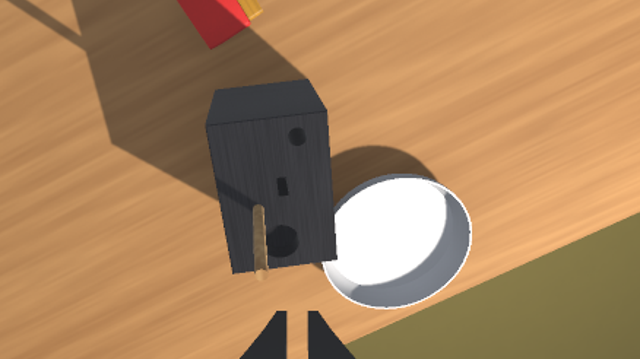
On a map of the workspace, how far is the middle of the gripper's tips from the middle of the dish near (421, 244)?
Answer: 9cm.
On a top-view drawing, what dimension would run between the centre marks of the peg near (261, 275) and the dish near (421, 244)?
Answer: 10cm.
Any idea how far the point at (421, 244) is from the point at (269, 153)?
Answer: 14cm.
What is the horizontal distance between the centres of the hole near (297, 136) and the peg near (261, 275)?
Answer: 4cm.
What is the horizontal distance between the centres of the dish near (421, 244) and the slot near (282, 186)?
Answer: 10cm.
